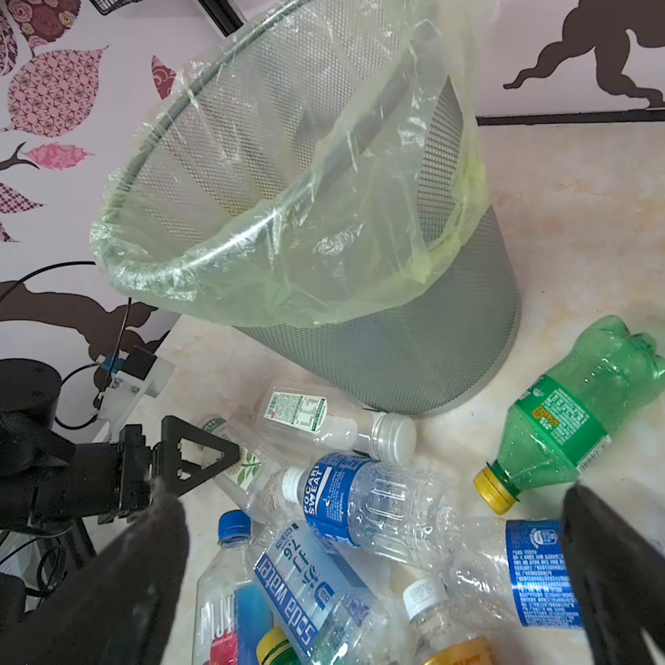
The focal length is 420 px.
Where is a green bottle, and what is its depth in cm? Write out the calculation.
Position in the image: (578, 404)
Edges: (485, 500), (648, 335)
Size in pixels = √((648 − 485)² + (500 − 335)²) = 232 px
True size ≈ 15.9 cm
Distance from the camera = focal length × true size / size in pixels = 420 × 15.9 / 232 = 28.8 cm
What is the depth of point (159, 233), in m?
0.308
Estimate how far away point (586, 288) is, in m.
0.389
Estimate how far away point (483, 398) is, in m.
0.385
